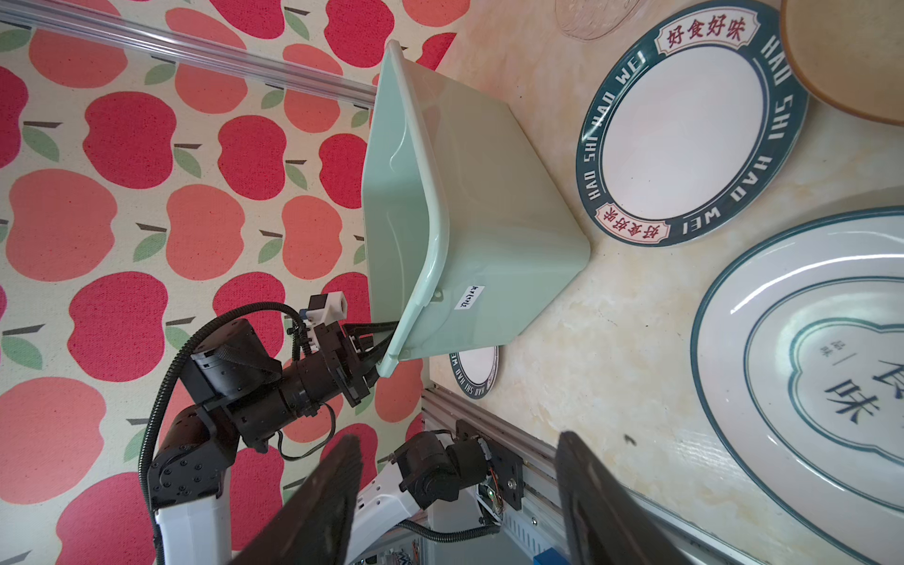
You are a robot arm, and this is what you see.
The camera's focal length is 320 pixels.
If the lettered plate at pixel (798, 324) were slid sideways to the nearer side edge of the photo, which edge would it reach, right or left?
right
If a curtain were drawn across the photo starting from the right edge, would the lettered plate at pixel (798, 324) be hidden before the centre is?
yes
